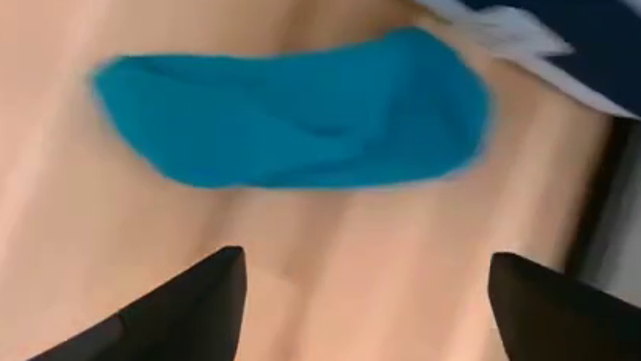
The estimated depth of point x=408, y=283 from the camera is 24.7cm.
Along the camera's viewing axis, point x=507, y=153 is 26.8cm out.
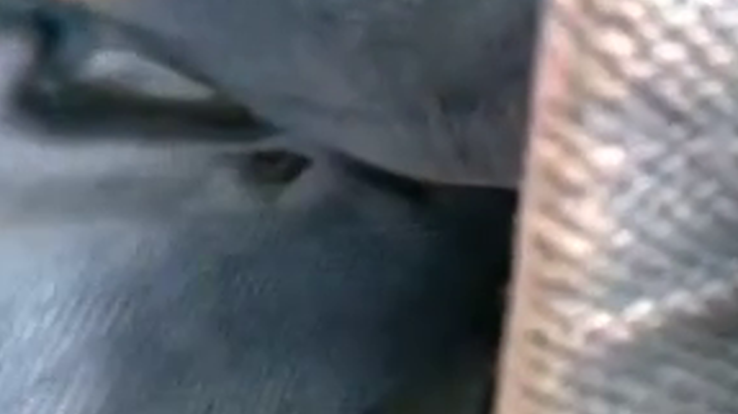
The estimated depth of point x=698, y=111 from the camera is 5.2cm.
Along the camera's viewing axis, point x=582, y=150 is 5.4cm out.
